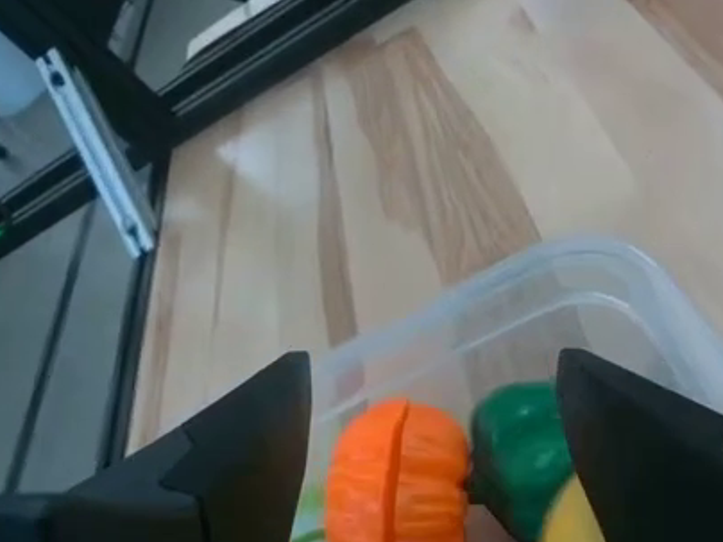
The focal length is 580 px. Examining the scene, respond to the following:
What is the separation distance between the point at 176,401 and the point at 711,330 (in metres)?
0.247

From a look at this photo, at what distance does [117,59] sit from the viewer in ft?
1.403

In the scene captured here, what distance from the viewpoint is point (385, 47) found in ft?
1.279

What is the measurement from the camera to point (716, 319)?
0.608ft

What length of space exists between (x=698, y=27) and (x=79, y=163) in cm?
47.5

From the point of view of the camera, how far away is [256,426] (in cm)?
7.5

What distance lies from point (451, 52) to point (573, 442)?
29.6cm

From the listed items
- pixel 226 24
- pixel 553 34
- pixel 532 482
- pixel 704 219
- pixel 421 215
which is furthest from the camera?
pixel 226 24

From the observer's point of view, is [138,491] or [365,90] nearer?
[138,491]

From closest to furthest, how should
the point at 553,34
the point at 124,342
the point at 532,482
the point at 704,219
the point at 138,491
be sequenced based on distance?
the point at 138,491 → the point at 532,482 → the point at 704,219 → the point at 553,34 → the point at 124,342

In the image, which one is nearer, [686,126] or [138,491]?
[138,491]

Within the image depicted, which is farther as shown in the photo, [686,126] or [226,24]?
[226,24]

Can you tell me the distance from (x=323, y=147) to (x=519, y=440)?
256mm

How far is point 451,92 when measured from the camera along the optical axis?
0.325 meters

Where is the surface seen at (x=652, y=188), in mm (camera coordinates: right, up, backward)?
(115, 32, -224)

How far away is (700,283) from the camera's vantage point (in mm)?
194

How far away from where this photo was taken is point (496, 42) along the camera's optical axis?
1.080 ft

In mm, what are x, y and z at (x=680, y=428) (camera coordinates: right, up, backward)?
(40, -20, -70)

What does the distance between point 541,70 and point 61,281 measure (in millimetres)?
372

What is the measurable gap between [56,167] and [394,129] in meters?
0.355

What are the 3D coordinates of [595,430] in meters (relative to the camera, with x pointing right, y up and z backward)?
(0.036, -0.025, -0.089)

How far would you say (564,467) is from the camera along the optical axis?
0.450 ft

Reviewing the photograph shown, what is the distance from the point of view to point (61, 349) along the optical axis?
0.394 m
